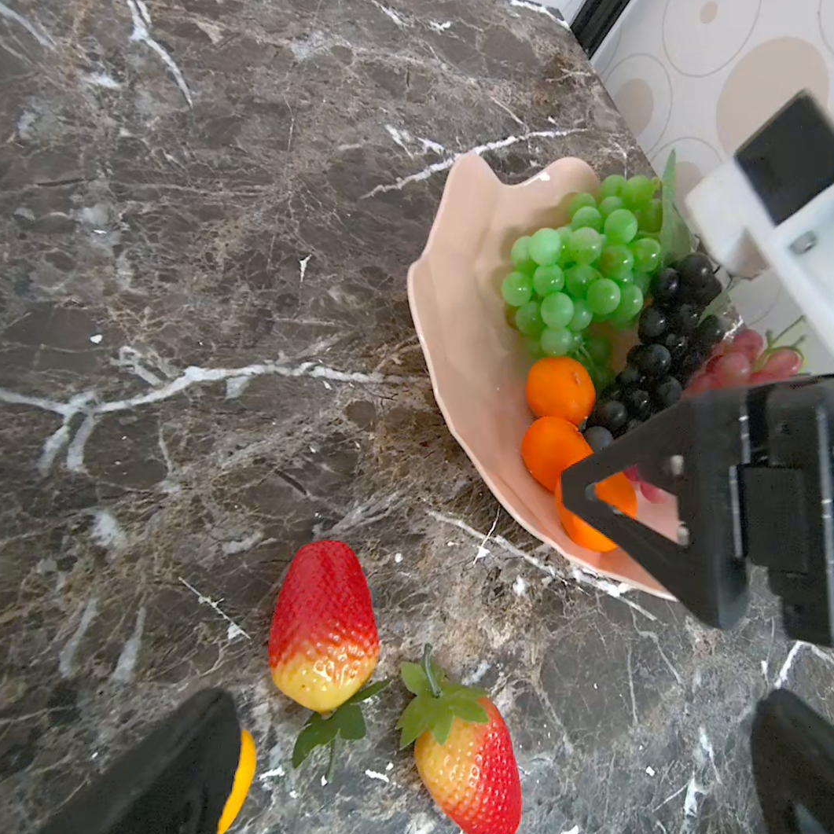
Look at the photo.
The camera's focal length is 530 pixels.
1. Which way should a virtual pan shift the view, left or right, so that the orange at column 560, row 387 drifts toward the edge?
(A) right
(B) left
(B) left
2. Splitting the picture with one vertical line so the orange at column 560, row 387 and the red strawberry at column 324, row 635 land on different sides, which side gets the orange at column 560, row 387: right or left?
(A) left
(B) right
(B) right
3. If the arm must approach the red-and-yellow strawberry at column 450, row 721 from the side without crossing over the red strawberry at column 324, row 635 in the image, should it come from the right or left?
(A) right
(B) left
(A) right
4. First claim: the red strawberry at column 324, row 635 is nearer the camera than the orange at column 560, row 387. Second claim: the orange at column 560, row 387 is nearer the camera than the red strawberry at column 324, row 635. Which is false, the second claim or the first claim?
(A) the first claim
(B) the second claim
(B) the second claim
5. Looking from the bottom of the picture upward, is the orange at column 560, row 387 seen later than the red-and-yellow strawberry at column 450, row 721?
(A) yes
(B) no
(A) yes
